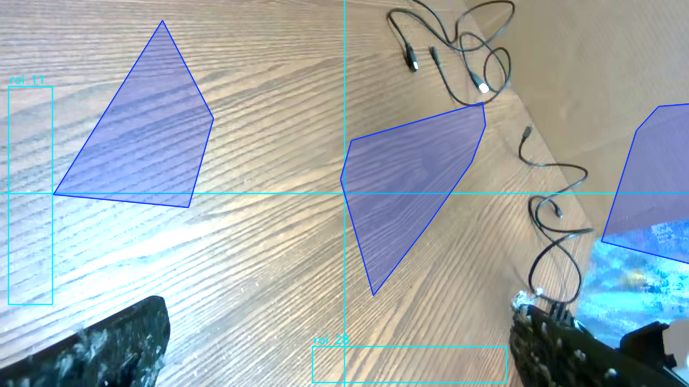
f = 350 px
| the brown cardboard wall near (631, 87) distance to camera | 72.5 centimeters. |
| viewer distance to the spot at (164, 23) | 30.7 centimeters. |
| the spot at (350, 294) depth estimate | 32.8 centimeters. |
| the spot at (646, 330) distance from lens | 36.9 centimeters. |
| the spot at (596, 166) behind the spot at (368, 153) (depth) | 39.1 centimeters. |
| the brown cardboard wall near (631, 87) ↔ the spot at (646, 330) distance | 58.3 centimeters. |
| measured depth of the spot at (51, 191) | 21.4 centimeters. |
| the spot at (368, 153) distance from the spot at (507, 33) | 64.5 centimeters. |
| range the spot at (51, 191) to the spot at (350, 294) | 23.9 centimeters. |
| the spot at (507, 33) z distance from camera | 83.3 centimeters. |
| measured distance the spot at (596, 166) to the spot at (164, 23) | 90.6 centimeters. |
